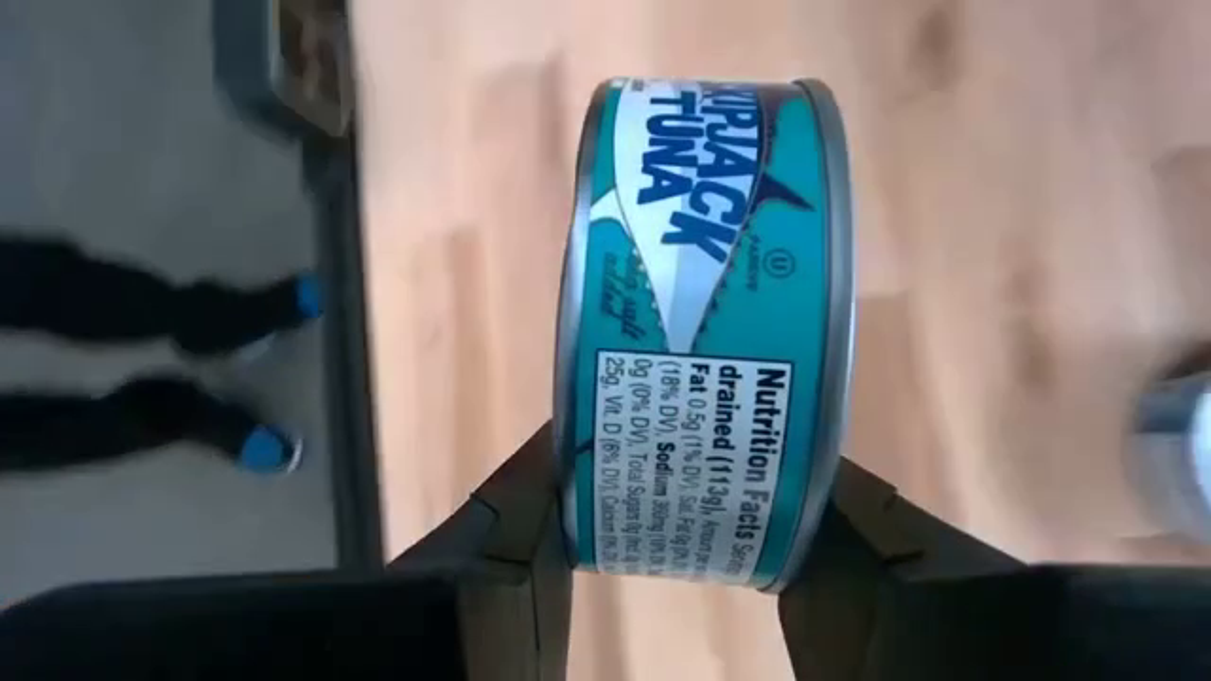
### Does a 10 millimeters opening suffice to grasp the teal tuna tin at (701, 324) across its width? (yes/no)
No

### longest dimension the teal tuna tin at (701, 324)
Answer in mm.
67 millimeters

